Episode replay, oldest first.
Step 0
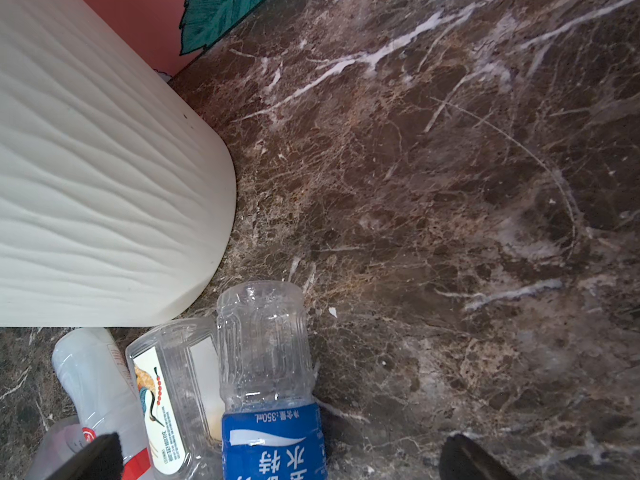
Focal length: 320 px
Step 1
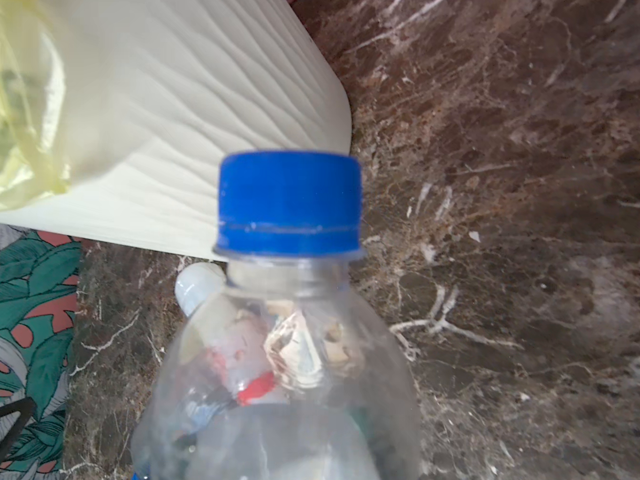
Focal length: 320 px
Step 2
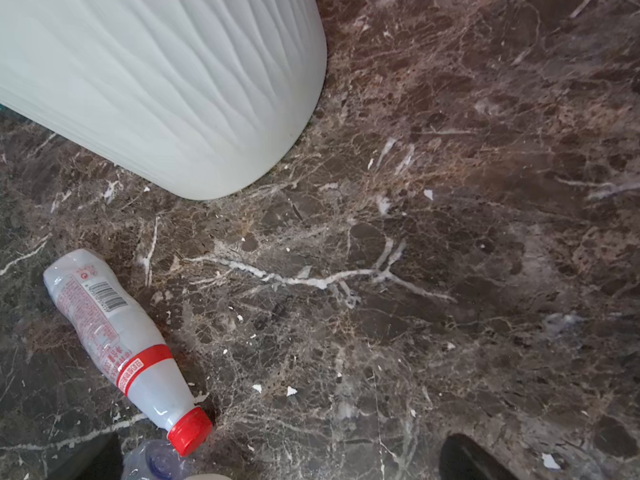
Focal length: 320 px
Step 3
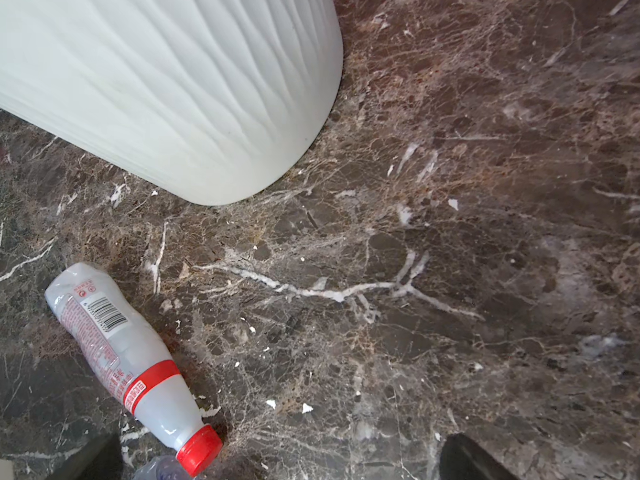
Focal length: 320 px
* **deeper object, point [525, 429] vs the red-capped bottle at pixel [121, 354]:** red-capped bottle at pixel [121, 354]
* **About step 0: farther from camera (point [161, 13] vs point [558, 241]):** point [161, 13]
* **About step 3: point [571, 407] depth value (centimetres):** 18.0
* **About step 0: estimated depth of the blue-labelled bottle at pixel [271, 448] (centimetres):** 16.7
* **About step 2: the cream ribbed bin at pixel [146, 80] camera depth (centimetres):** 17.4
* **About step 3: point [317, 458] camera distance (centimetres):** 20.9
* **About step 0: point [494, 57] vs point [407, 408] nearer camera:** point [407, 408]
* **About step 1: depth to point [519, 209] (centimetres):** 22.6
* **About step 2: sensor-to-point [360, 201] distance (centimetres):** 25.5
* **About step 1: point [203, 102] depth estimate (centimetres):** 17.6
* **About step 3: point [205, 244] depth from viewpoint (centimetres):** 29.1
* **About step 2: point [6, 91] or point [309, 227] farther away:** point [309, 227]
